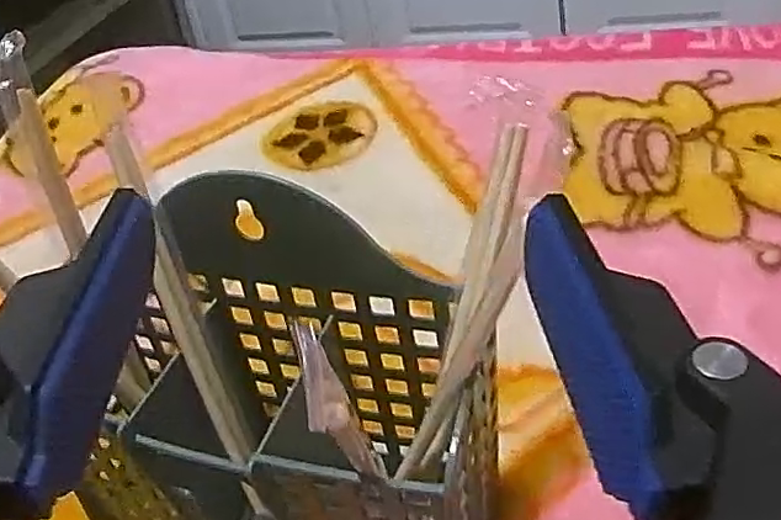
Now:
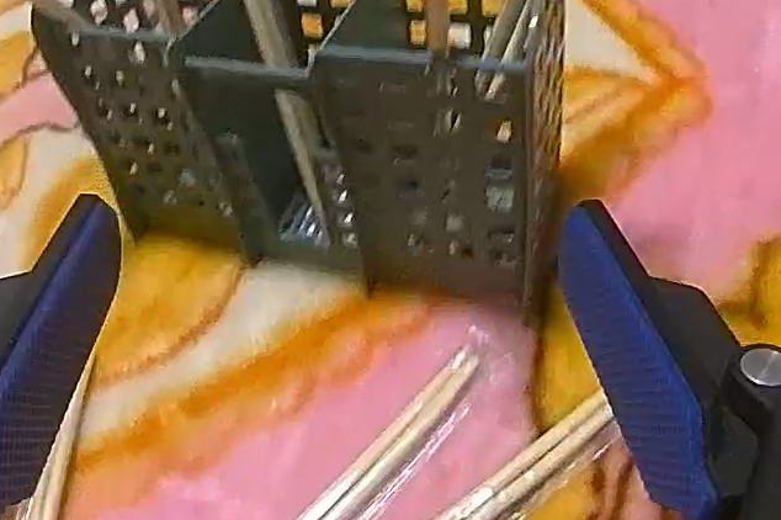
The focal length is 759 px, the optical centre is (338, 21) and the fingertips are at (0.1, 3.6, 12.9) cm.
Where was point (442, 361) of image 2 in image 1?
out of view
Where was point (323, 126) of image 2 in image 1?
[266, 501]
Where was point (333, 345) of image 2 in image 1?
out of view
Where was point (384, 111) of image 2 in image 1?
[320, 500]
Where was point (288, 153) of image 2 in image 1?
[239, 493]
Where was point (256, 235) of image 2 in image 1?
out of view
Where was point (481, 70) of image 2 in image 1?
[403, 489]
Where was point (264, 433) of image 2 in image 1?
out of view
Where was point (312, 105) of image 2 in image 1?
[255, 488]
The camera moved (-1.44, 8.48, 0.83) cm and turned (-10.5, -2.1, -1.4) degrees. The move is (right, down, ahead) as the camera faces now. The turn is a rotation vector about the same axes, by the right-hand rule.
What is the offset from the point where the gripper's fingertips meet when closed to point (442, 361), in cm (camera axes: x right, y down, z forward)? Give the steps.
In image 1: out of view, so can't triangulate
Depth by eye ≈ 23.7 cm
Right of the camera ≈ 3.5 cm
Down from the camera ≈ 11.5 cm
From the fingertips = (right, down, depth) - fingertips = (3.5, 11.5, 23.7) - (0.1, 3.6, 12.9) = (3.4, 7.9, 10.8) cm
Between the fingers? no
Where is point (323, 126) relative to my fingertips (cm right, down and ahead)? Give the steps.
In image 1: (266, 501)
Lens distortion: too large to triangulate
Depth by eye ≈ 22.9 cm
Right of the camera = (x - centre x) · depth / focal length = (323 - 338) · 22.9 / 759 = -0.5 cm
Down from the camera = (y - centre y) · depth / focal length = (126 - 21) · 22.9 / 759 = 3.2 cm
From the fingertips = (right, down, depth) - fingertips = (-0.5, 3.2, 22.9) - (0.1, 3.6, 12.9) = (-0.6, -0.4, 10.0) cm
Between the fingers? no
